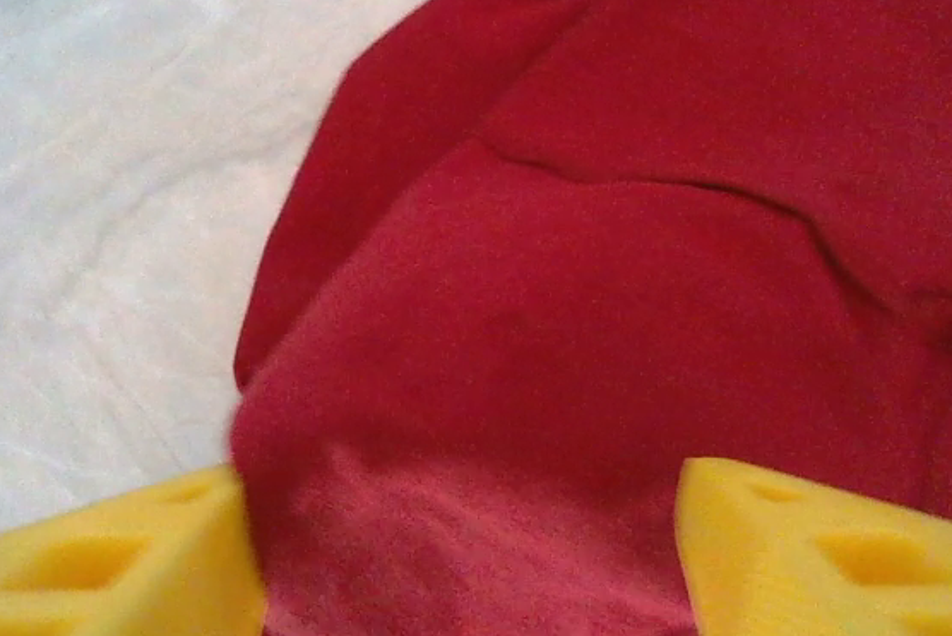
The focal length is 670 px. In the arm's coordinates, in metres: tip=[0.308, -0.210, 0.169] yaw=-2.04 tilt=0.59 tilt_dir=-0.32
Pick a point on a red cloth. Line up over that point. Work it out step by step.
Red cloth: pixel (719, 222)
Where the gripper would land: (517, 391)
Error right in the image ≈ 0.053 m
Error up in the image ≈ 0.048 m
Image right, in the arm's axes = (cos(yaw), sin(yaw)) = (cos(-2.04), sin(-2.04)) = (-0.452, -0.892)
Image up, in the arm's axes = (-sin(yaw), cos(yaw)) = (0.892, -0.452)
Move = error right × image right + error up × image up = 0.053 × (-0.452, -0.892) + 0.048 × (0.892, -0.452) = (0.019, -0.069) m
Goal = tip + move = (0.308, -0.210) + (0.019, -0.069) = (0.327, -0.279) m
Distance to move = √(0.019² + (-0.069)²) = 0.072 m
Lined up already (within 0.02 m)? 0.072 ≥ 0.02, so no
